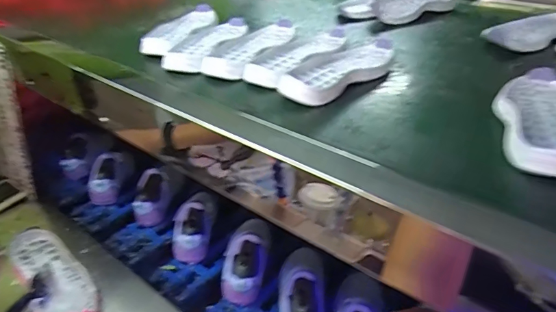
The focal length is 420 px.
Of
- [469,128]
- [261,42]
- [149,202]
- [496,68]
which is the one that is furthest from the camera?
[149,202]

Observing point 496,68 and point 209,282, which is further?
point 209,282

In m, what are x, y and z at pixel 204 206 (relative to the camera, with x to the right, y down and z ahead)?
(-0.145, 0.099, 0.835)

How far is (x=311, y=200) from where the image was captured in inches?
35.58

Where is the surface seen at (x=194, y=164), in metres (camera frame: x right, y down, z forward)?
(-0.220, 0.022, 1.111)

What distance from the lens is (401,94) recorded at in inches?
20.32

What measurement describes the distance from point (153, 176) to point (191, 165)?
0.642 feet

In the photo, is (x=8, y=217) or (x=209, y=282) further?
(x=8, y=217)

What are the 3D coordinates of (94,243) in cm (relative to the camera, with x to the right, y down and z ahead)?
(-36.0, 17.3, 83.3)

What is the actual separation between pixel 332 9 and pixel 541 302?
0.684m

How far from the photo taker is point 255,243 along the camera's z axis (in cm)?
73.1

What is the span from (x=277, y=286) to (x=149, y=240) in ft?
1.018

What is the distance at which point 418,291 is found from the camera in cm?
45.1

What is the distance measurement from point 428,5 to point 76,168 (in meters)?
0.857

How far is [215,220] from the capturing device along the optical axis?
0.939 metres

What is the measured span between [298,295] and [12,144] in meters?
0.684

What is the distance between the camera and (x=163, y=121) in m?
1.052

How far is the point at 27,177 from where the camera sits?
36.44 inches

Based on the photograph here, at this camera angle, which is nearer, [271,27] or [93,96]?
[271,27]

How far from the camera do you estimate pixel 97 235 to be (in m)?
0.915

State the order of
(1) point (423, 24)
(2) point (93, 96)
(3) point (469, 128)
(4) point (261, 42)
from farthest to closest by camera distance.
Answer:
(2) point (93, 96) → (1) point (423, 24) → (4) point (261, 42) → (3) point (469, 128)

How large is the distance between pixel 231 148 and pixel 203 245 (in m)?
0.443

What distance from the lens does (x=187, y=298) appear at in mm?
744
